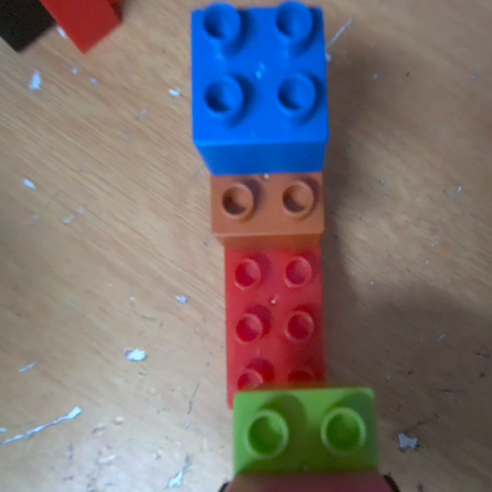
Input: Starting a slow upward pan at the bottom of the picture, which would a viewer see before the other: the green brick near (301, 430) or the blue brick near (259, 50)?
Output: the green brick
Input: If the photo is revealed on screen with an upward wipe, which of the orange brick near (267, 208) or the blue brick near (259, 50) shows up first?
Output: the orange brick
